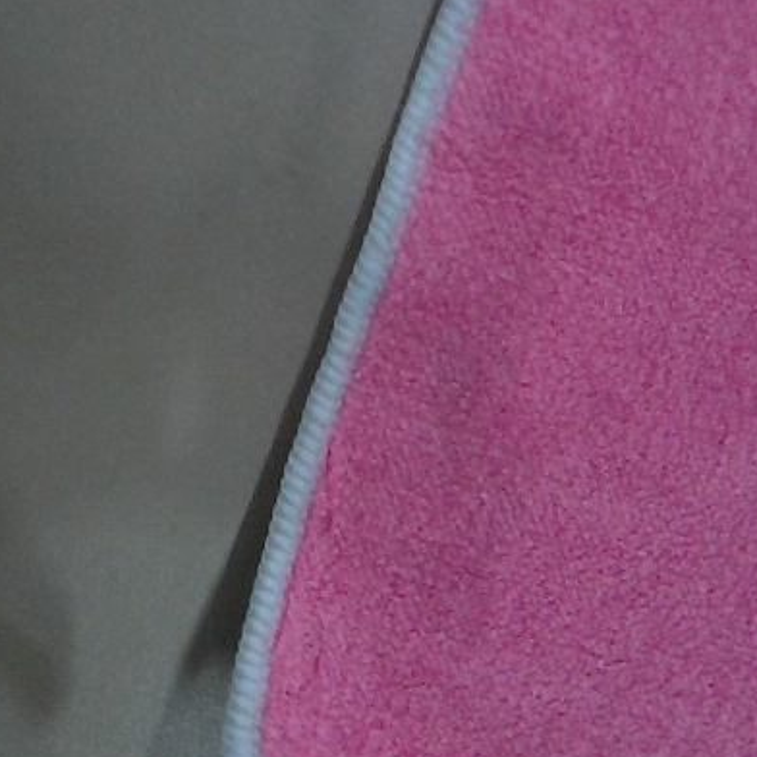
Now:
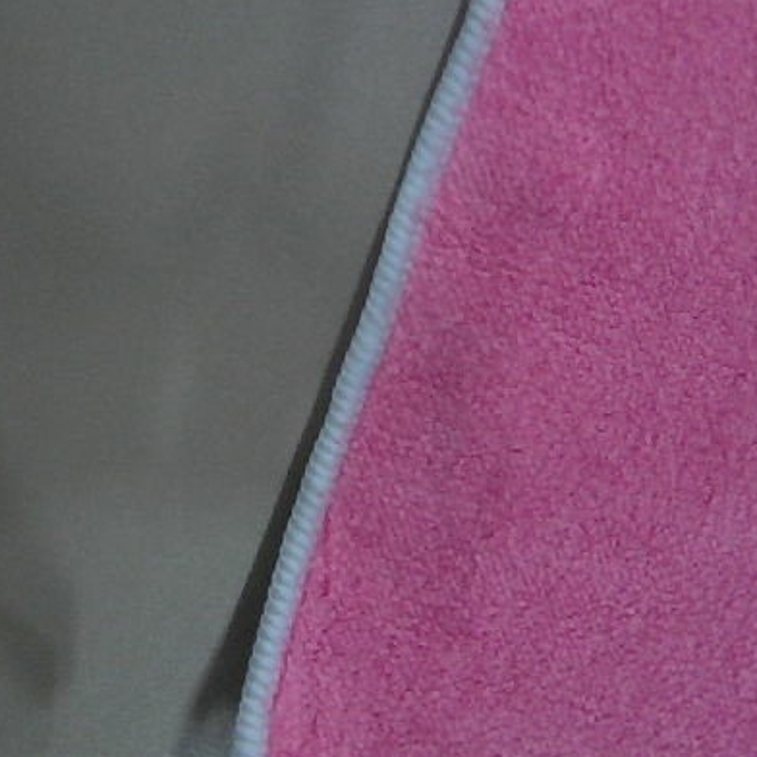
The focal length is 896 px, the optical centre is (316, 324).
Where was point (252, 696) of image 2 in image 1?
[252, 633]
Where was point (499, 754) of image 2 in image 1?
[505, 698]
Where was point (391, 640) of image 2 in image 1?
[394, 578]
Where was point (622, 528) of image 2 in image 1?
[633, 467]
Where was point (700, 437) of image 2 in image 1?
[713, 374]
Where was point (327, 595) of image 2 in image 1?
[329, 531]
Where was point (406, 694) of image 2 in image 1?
[411, 634]
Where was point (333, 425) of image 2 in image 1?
[335, 354]
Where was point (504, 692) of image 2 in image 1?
[512, 634]
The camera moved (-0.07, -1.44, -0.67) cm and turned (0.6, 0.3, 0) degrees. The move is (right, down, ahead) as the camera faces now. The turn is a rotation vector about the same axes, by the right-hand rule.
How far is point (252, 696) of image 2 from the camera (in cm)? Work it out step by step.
Match in image 1: (252, 633)
Lens distortion: small
Corrected for the turn = (252, 633) rotated by (-0.6, -0.3, 0) degrees = (247, 644)
Shift in y = 644 − 696 = -52 px
Pixels from centre = 644 − 324 = 320 px
Depth = (focal length × move down − pixels from centre × move ahead) ÷ shift = (896 × (-1.44) − 320 × (-0.67)) ÷ (-52) = (-1290.24 − (-214.4)) ÷ (-52) = -1075.84 ÷ (-52) = 20.7 cm
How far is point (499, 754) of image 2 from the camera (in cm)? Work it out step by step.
Match in image 1: (505, 698)
Lens distortion: small
Corrected for the turn = (505, 698) rotated by (-0.6, -0.3, 0) degrees = (501, 709)
Shift in y = 709 − 754 = -45 px
Pixels from centre = 709 − 324 = 385 px
Depth = (focal length × move down − pixels from centre × move ahead) ÷ shift = (896 × (-1.44) − 385 × (-0.67)) ÷ (-45) = (-1290.24 − (-257.95)) ÷ (-45) = -1032.29 ÷ (-45) = 22.9 cm
